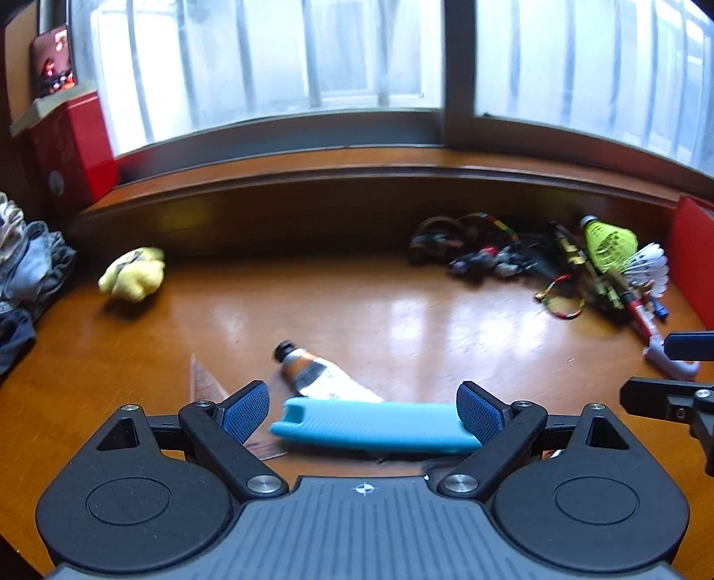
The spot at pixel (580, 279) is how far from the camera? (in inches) About 12.2 inches from the camera.
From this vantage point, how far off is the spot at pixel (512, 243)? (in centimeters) That's 34.3 centimeters.
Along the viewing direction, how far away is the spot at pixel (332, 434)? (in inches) Looks like 7.7 inches.
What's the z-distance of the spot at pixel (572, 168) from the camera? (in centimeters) 36.5 centimeters.
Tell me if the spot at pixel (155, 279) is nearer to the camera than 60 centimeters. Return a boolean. true
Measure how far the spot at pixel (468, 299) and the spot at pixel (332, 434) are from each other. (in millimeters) My estimate is 190 millimeters.
